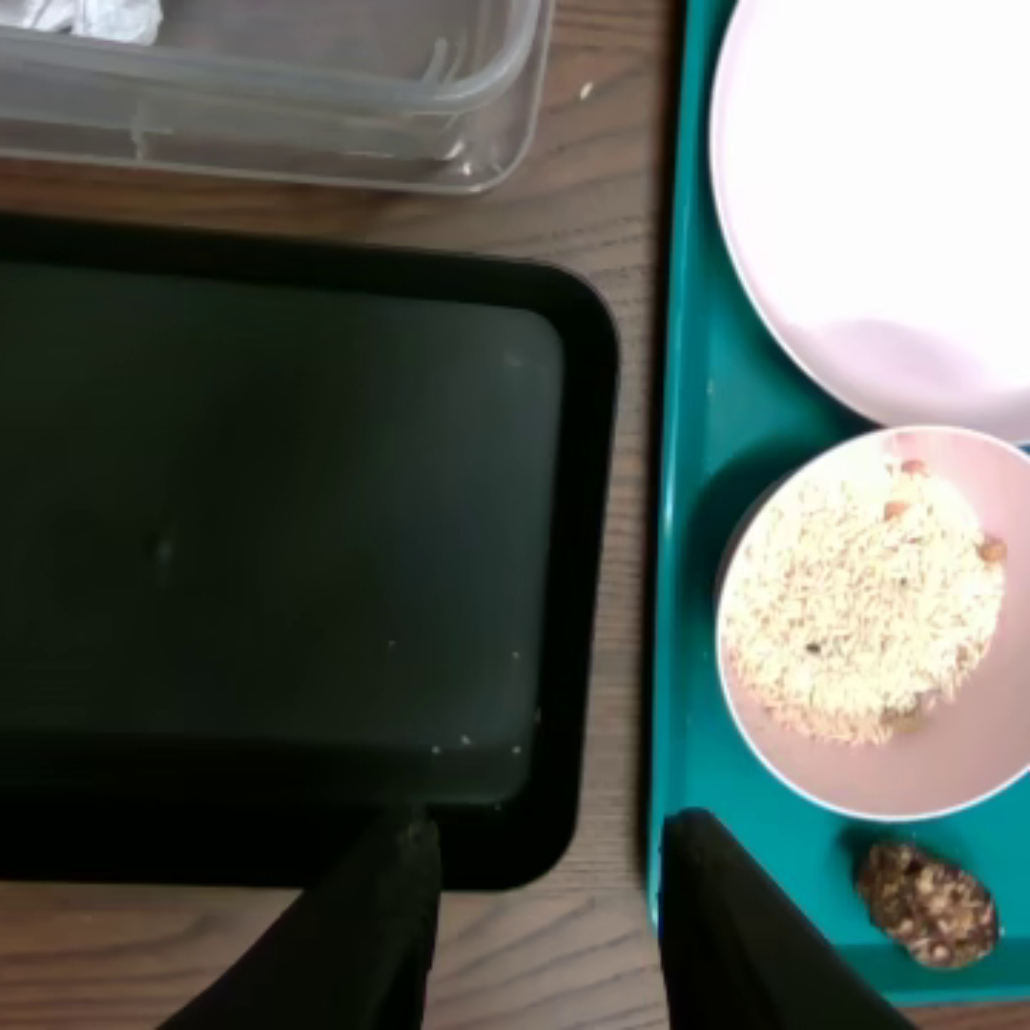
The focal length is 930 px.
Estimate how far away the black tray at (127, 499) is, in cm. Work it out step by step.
Actual span: about 19.7 cm
Edge pixels: (110, 879), (127, 230)
Span in the image = sqrt((127 - 110)^2 + (879 - 230)^2) = 649 px
Distance = focal length * actual span / span in the image = 930 * 19.7 / 649 = 28.2 cm
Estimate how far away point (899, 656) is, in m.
0.31
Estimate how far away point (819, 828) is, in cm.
33.1
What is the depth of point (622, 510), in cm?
31.0
